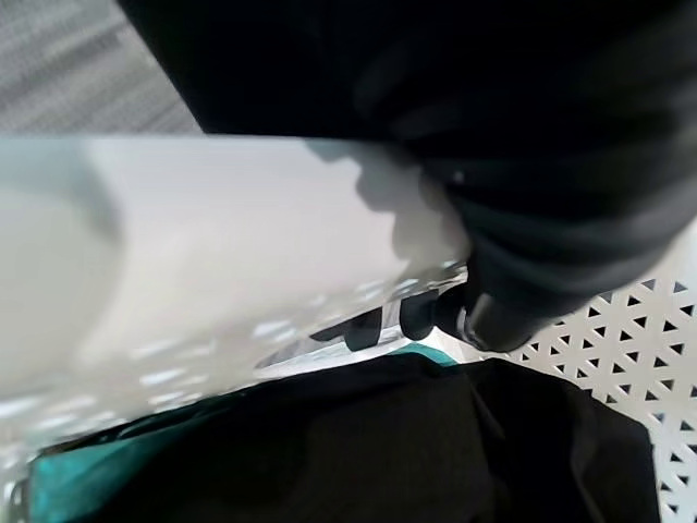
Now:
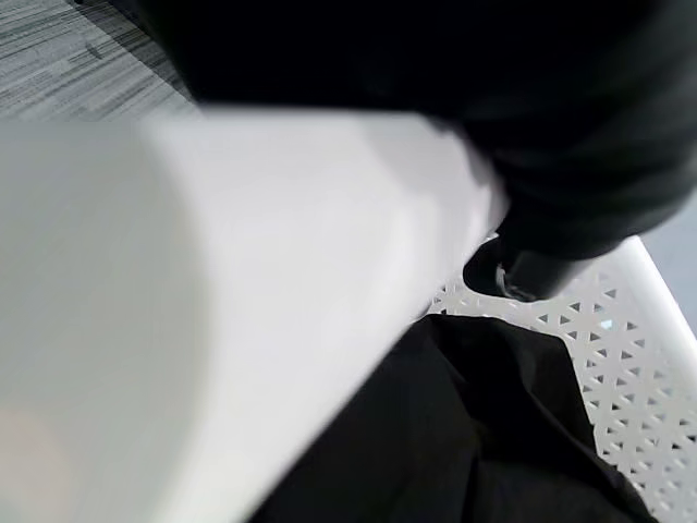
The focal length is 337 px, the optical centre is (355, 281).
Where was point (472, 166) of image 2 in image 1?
moved
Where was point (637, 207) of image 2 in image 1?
on the gripper
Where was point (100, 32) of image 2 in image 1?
out of view
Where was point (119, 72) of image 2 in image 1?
out of view
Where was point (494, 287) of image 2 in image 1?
on the gripper
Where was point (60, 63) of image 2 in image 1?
out of view
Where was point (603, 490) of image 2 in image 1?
on the gripper
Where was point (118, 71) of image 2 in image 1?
out of view
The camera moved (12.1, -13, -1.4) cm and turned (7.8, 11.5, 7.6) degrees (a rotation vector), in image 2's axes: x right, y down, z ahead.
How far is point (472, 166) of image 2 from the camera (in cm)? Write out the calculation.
Same point in image 1: it moved, so can't triangulate
Depth ≈ 6.5 cm
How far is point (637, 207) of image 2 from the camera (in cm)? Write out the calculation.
Same point in image 1: it moves with the camera, so can't triangulate
Depth ≈ 7.5 cm
